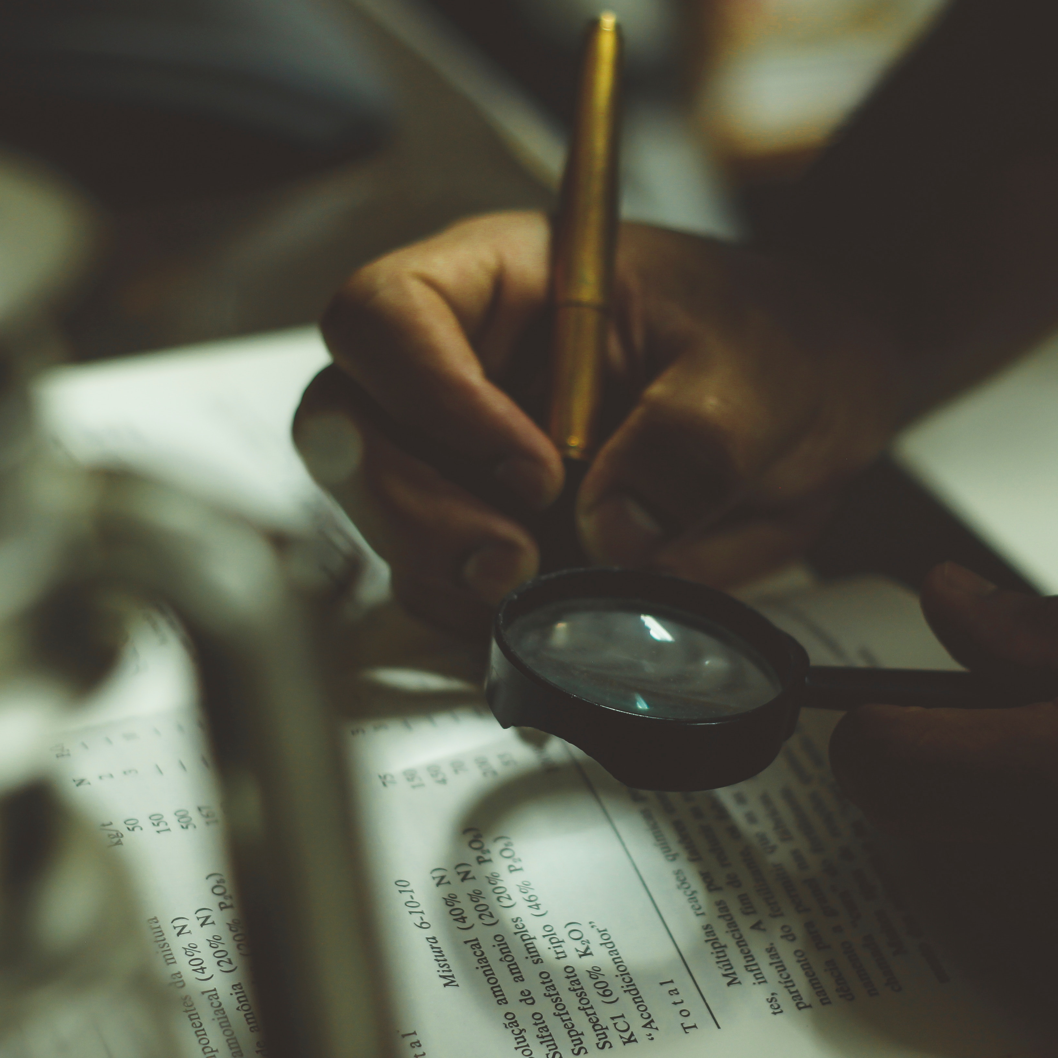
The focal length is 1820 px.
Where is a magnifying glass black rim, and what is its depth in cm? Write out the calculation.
Location: (650, 732)
Edges: (492, 648), (794, 722)
Size in pixels = sqrt((794 - 492)**2 + (722 - 648)**2) = 311 px
Physical size ~ 5.4 cm
Depth = focal length * physical size / size in pixels = 1820 * 5.4 / 311 = 31.6 cm
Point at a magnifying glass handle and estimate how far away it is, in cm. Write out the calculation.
Location: (910, 689)
Edges: (804, 685), (1047, 697)
Size in pixels = sqrt((1047 - 804)**2 + (697 - 685)**2) = 243 px
Physical size ~ 4.3 cm
Depth = focal length * physical size / size in pixels = 1820 * 4.3 / 243 = 32.2 cm
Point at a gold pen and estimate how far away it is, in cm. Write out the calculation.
Location: (581, 279)
Edges: (561, 566), (606, 12)
Size in pixels = sqrt((606 - 561)**2 + (566 - 12)**2) = 556 px
Physical size ~ 11.7 cm
Depth = focal length * physical size / size in pixels = 1820 * 11.7 / 556 = 38.3 cm
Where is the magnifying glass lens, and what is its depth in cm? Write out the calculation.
Location: (643, 659)
Edges: (505, 632), (778, 689)
Size in pixels = sqrt((778 - 505)**2 + (689 - 632)**2) = 279 px
Physical size ~ 5.1 cm
Depth = focal length * physical size / size in pixels = 1820 * 5.1 / 279 = 33.3 cm
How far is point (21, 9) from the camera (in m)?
0.498
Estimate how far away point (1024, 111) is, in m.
0.454
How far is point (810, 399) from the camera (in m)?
0.398
